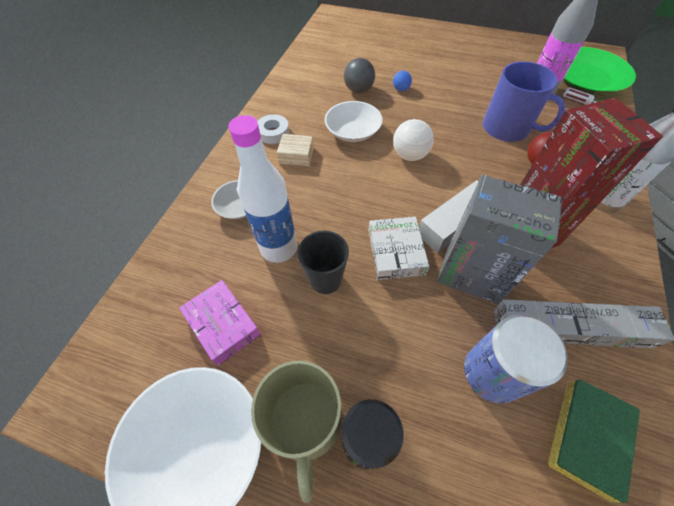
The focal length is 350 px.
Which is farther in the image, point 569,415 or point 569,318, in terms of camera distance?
point 569,318

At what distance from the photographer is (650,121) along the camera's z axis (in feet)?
6.32

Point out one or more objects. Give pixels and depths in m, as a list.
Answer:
- box (595,322): 0.446 m
- can (371,434): 0.298 m
- bottle (263,193): 0.419 m

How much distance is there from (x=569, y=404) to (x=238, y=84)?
2308mm

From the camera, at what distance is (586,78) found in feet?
2.53

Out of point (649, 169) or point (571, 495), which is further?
point (649, 169)

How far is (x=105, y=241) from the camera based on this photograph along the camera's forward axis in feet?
5.14

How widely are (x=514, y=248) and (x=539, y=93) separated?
355 millimetres

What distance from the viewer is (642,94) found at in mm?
2048

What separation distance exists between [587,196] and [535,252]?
0.402 ft

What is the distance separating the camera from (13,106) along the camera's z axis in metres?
2.09

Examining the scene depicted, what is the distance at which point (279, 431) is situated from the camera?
1.369 ft

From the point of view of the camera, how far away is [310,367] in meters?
0.37

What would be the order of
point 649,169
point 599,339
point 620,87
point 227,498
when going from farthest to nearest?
1. point 620,87
2. point 649,169
3. point 599,339
4. point 227,498

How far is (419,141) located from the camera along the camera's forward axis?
0.60 m

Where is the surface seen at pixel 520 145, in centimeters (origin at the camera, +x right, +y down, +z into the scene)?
(35.0, -20.5, 67.2)

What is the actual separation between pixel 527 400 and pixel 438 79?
66.9 centimetres

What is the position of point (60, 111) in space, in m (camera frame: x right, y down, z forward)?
(-1.619, -0.825, 2.060)
